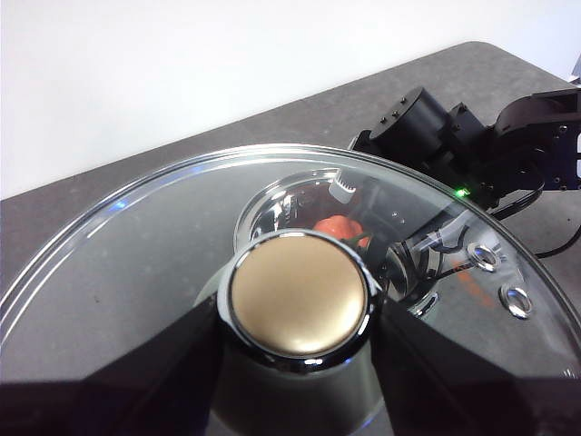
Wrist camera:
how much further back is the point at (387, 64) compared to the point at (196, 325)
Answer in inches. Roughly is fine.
35 inches

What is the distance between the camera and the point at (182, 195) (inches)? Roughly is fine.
8 inches

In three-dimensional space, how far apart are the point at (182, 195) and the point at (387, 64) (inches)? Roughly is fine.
36 inches

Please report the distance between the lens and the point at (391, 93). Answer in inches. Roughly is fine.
36 inches

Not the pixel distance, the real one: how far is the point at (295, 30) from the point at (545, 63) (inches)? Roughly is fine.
34 inches

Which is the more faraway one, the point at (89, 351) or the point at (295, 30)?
the point at (295, 30)

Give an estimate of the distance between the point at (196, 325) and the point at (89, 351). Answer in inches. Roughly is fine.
4 inches

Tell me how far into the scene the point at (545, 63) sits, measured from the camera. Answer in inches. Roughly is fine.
49 inches

